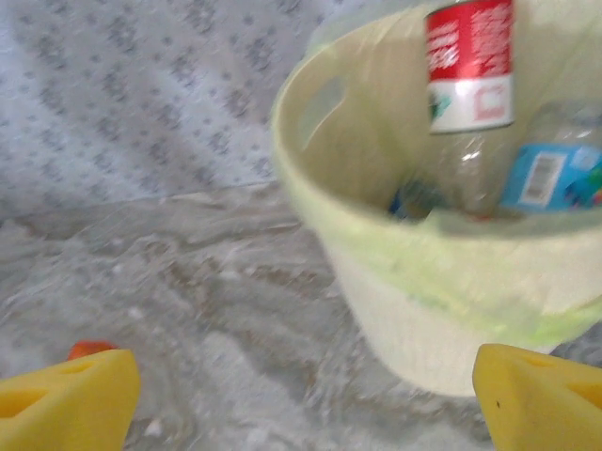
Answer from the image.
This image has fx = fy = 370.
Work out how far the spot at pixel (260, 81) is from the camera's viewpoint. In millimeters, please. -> That's 528 millimeters.
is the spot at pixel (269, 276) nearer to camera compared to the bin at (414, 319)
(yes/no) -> No.
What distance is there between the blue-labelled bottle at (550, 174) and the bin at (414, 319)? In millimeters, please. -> It's about 139 millimeters.
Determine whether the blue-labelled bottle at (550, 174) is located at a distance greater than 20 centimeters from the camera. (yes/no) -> Yes.
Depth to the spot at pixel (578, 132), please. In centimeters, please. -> Close to 25.1 centimeters.
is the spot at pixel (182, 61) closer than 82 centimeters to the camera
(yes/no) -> Yes.
